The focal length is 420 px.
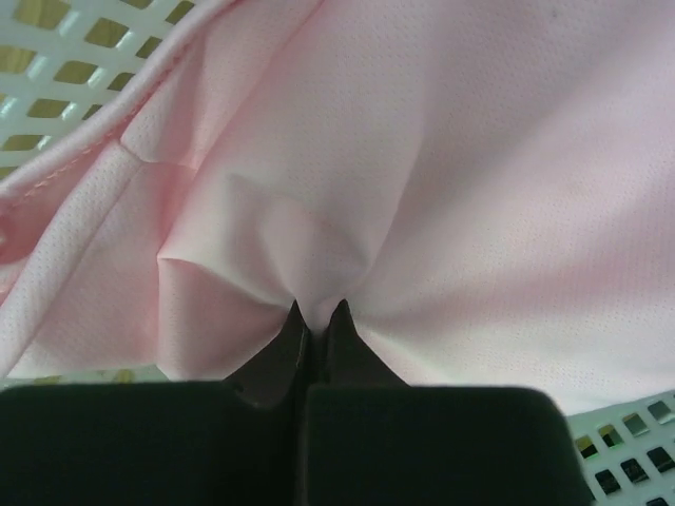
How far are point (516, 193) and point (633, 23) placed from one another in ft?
0.153

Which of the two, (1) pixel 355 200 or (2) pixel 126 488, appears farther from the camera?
(1) pixel 355 200

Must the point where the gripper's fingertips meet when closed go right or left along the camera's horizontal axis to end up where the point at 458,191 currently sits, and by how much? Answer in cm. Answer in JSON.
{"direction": "right", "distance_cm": 3.9}

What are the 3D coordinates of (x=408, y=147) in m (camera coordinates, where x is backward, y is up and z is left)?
(-0.110, 0.029, -0.018)

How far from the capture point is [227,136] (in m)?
0.110

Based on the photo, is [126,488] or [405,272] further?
[405,272]

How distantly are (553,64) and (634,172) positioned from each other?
39mm

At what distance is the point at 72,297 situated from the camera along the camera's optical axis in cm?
10.8

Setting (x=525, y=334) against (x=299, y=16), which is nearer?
(x=299, y=16)

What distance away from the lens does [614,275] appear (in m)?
0.122

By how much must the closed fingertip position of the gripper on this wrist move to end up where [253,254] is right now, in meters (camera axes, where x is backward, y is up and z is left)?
(0.029, 0.020, 0.019)

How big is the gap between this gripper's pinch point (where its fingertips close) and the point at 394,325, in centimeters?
2.9

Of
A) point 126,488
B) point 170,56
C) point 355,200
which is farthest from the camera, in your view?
point 355,200

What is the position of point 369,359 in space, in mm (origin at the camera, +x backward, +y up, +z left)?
(-91, -23, -6)

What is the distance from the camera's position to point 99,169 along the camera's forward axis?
0.101 metres

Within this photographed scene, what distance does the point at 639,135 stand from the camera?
109 mm

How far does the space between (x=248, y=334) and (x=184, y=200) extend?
1.78 inches

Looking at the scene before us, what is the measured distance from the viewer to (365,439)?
0.031 m

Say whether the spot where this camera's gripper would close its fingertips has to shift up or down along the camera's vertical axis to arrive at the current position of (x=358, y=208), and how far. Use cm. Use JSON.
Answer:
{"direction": "up", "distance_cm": 3.3}

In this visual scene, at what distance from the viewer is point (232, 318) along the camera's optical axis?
0.128m

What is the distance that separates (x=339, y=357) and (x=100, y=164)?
75mm

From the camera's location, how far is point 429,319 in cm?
13.1

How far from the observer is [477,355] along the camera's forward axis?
0.134 metres

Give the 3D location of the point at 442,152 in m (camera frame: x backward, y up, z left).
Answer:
(-0.112, 0.028, -0.028)

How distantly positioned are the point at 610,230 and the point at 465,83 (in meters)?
0.061

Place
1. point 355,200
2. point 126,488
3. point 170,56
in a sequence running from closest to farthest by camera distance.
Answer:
point 126,488, point 170,56, point 355,200

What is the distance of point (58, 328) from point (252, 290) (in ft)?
0.168
